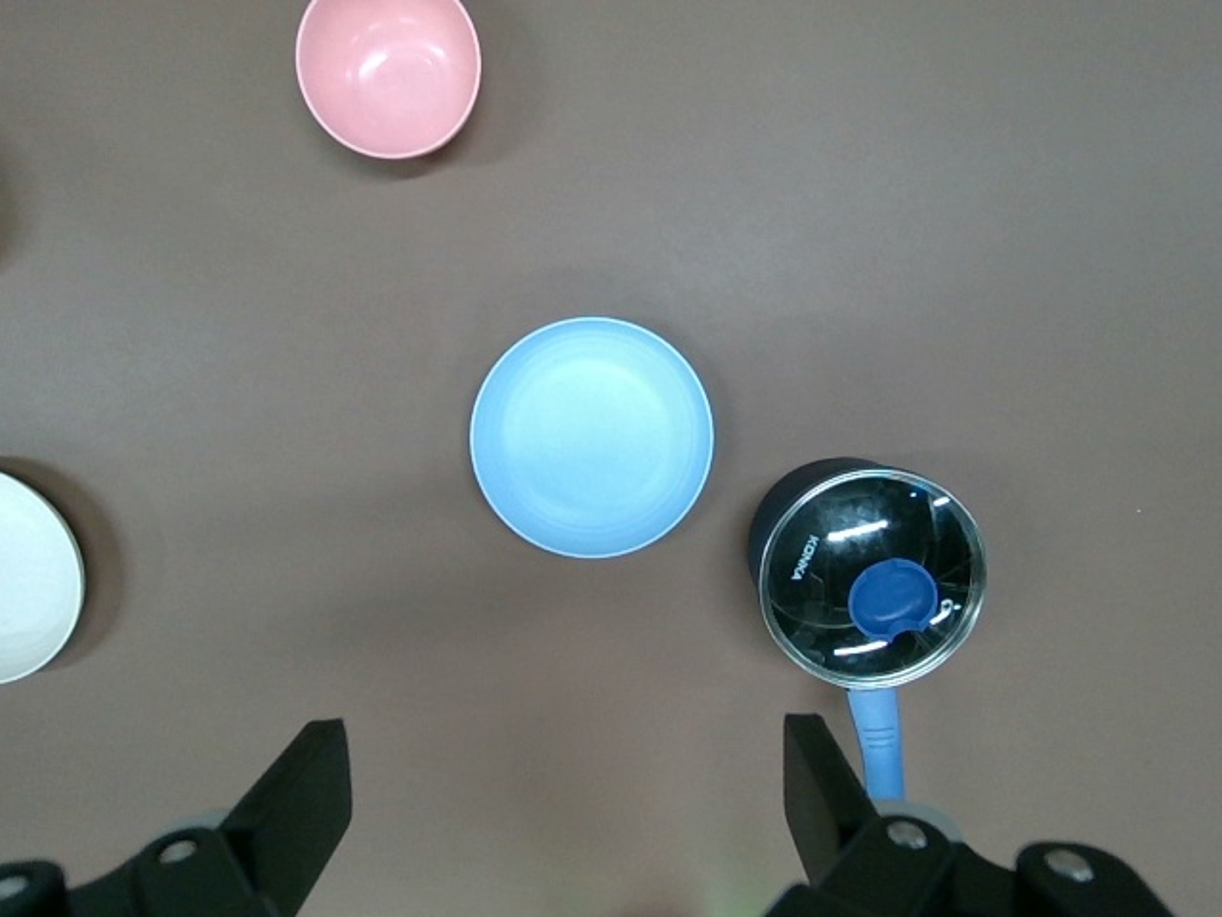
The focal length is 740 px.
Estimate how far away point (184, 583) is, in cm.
66.6
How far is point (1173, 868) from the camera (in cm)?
68.7
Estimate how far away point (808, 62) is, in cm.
58.7
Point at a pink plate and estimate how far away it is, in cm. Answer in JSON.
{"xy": [388, 67], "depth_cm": 59.0}
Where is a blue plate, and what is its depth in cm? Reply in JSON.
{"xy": [592, 419], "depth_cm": 63.0}
